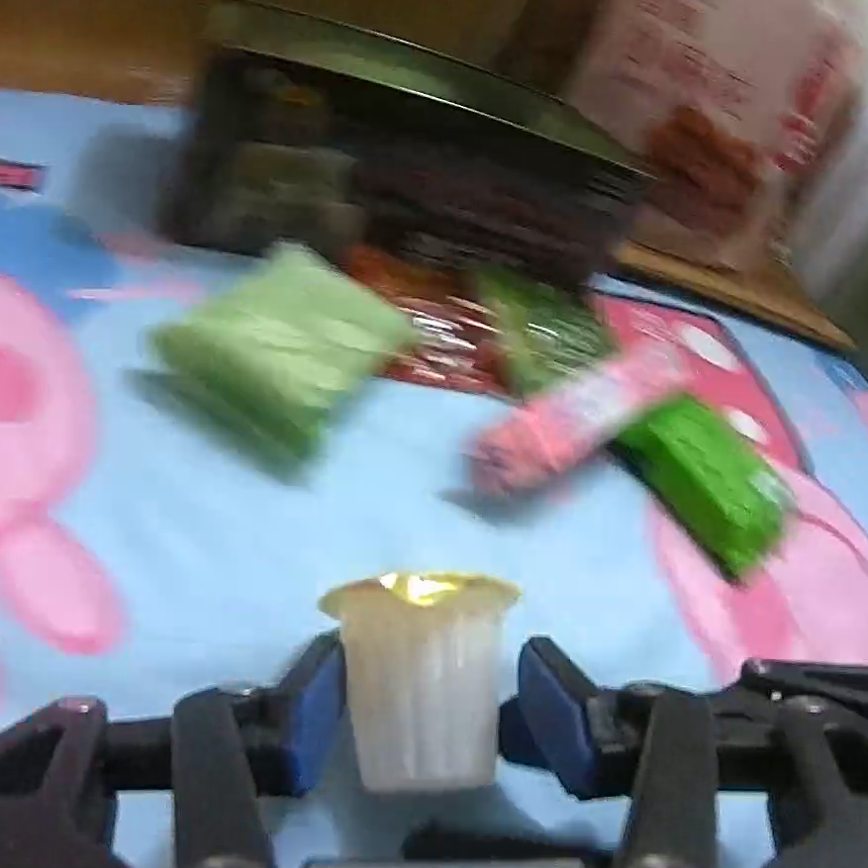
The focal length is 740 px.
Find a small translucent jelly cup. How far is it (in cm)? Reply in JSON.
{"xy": [422, 695], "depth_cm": 13.2}
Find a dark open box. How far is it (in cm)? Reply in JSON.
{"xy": [387, 169], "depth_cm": 26.9}
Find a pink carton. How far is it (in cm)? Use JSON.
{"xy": [714, 70], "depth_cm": 41.1}
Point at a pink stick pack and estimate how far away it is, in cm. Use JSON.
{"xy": [577, 422], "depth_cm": 24.4}
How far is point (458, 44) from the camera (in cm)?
43.7
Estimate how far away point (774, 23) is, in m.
0.401
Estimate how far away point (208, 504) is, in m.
0.186
